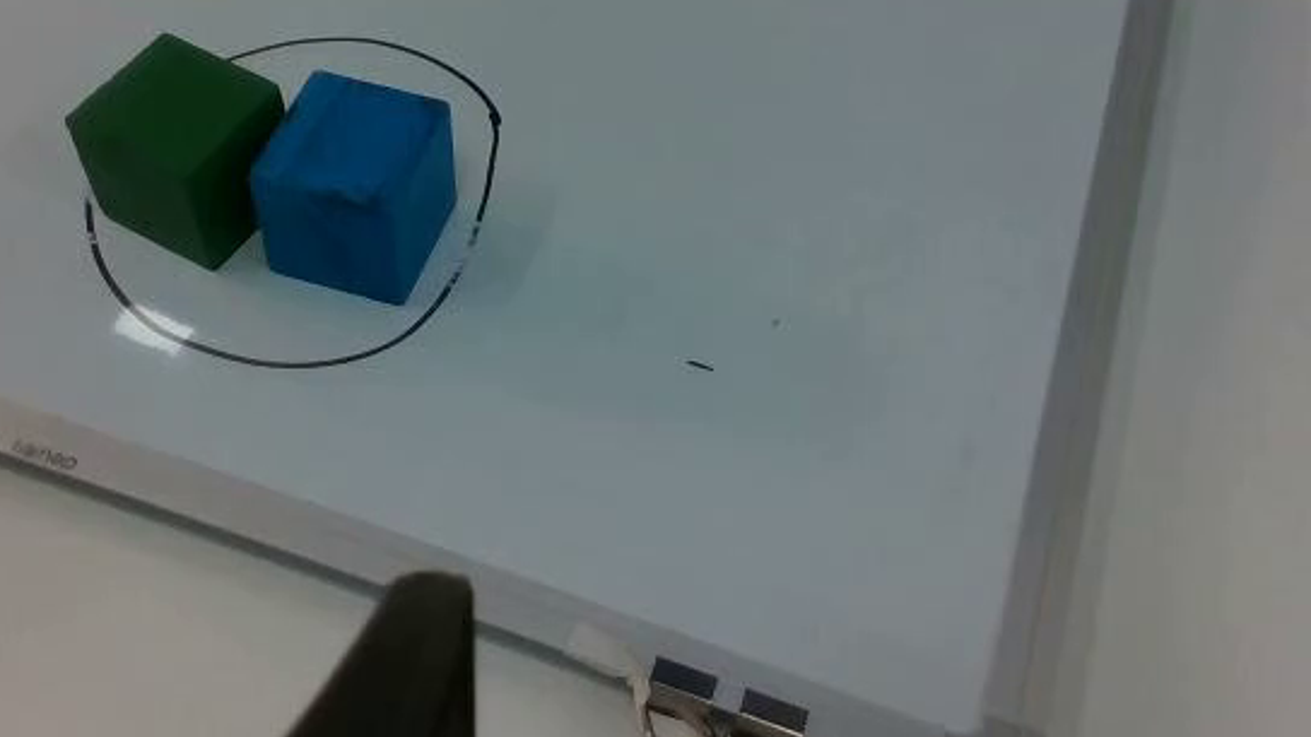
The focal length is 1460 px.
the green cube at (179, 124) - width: 0.058 meters
